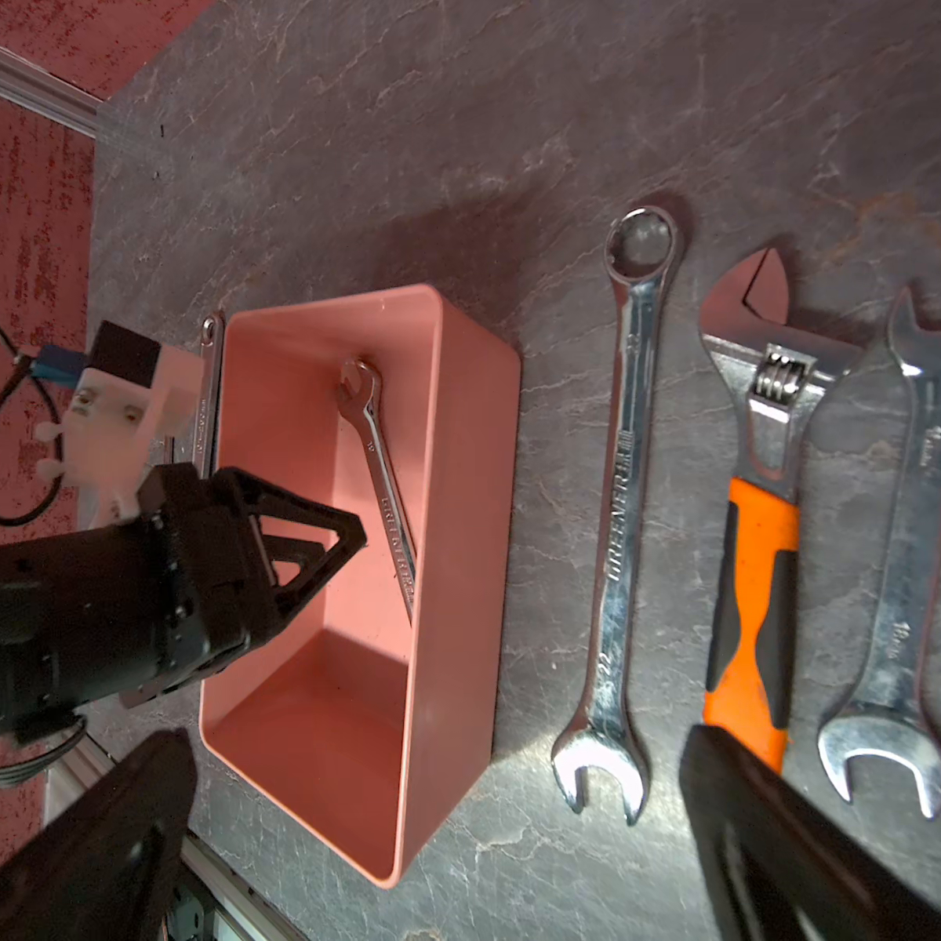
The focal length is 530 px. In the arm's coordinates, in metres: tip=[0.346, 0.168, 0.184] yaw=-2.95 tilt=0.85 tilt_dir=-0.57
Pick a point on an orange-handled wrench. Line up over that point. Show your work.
Orange-handled wrench: pixel (780, 367)
Spot straight below the gripper: (687, 615)
Gap right in the image ≈ 0.040 m
Gap up in the image ≈ 0.094 m
Image right, in the arm's axes = (cos(yaw), sin(yaw)) = (cos(-2.95), sin(-2.95)) = (-0.982, -0.190)
Image up, in the arm's axes = (-sin(yaw), cos(yaw)) = (0.190, -0.982)
Move = gap right × image right + gap up × image up = 0.040 × (-0.982, -0.190) + 0.094 × (0.190, -0.982) = (-0.021, -0.100) m
Target = tip + move = (0.346, 0.168) + (-0.021, -0.100) = (0.325, 0.068) m
Length of the move = √((-0.021)² + (-0.100)²) = 0.102 m
Lined up to begin with (within 0.02 m)? 0.102 ≥ 0.02, so no
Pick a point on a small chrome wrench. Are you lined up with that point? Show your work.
Small chrome wrench: pixel (362, 380)
Spot straight below the gripper: (687, 615)
Gap right in the image ≈ -0.189 m
Gap up in the image ≈ 0.120 m
Image right, in the arm's axes = (cos(yaw), sin(yaw)) = (cos(-2.95), sin(-2.95)) = (-0.982, -0.190)
Image up, in the arm's axes = (-sin(yaw), cos(yaw)) = (0.190, -0.982)
Move = gap right × image right + gap up × image up = -0.189 × (-0.982, -0.190) + 0.120 × (0.190, -0.982) = (0.208, -0.082) m
Target = tip + move = (0.346, 0.168) + (0.208, -0.082) = (0.554, 0.086) m
Length of the move = √(0.208² + (-0.082)²) = 0.224 m
Lined up (within 0.02 m)? 0.224 ≥ 0.02, so no
